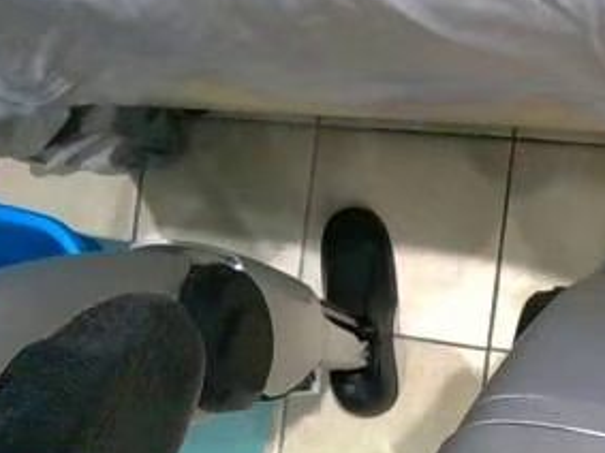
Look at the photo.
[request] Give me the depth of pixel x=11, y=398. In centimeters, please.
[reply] 7.6cm
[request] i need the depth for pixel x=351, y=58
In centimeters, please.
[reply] 41.3cm
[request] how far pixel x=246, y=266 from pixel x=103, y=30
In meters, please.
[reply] 0.141m
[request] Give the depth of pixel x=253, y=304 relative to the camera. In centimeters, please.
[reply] 45.4cm
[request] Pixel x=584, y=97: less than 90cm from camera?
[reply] Yes
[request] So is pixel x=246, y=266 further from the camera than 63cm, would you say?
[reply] No
